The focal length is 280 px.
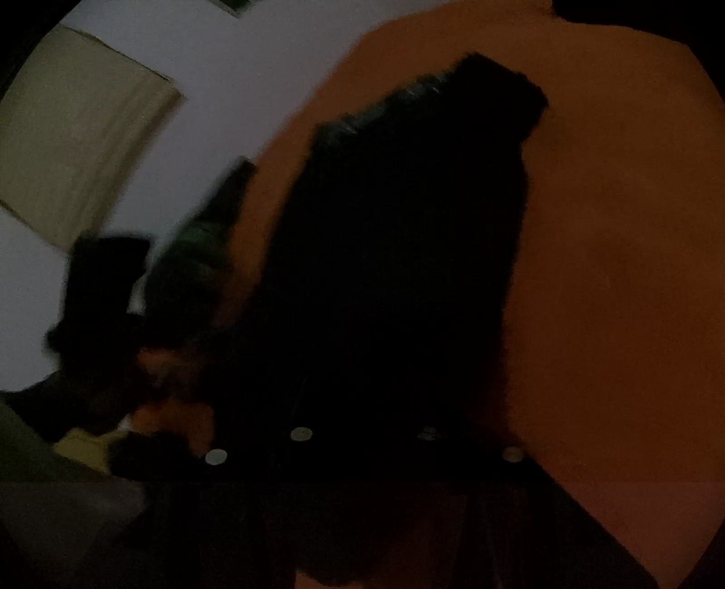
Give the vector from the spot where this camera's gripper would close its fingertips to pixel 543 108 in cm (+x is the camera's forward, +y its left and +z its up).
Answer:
(3.4, -16.4, 21.5)

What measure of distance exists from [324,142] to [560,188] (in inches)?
14.24

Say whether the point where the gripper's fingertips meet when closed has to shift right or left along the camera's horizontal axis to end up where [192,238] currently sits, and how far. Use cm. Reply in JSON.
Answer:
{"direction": "left", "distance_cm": 31.8}

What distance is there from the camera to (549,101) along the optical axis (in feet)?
0.526

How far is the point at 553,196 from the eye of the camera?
0.142 meters

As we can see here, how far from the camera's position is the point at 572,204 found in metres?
0.132

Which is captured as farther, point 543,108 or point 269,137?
point 269,137

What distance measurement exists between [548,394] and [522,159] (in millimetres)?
168

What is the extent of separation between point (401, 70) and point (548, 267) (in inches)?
18.04

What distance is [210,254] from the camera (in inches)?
17.77

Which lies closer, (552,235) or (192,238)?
(552,235)

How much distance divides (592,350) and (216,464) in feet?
0.539

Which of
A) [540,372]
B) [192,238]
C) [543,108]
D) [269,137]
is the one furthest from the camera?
[269,137]

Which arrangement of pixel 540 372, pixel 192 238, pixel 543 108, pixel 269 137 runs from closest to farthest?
pixel 540 372
pixel 543 108
pixel 192 238
pixel 269 137

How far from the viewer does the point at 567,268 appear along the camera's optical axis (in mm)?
124

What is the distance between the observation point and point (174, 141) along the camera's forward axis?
2.026 ft

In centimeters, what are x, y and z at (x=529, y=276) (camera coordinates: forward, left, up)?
(14.0, -9.7, 1.7)

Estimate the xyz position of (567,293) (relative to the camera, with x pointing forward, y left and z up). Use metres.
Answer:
(0.121, -0.111, 0.006)

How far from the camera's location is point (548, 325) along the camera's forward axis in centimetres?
12.3

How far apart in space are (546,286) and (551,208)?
0.185 feet

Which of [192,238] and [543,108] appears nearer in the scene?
[543,108]

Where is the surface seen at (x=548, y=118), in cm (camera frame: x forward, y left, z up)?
(15.9, -16.1, 16.2)

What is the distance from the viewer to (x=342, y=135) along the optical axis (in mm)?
362

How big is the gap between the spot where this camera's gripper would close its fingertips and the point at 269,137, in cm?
88.8

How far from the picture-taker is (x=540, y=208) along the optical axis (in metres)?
0.147

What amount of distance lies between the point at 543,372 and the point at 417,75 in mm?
442
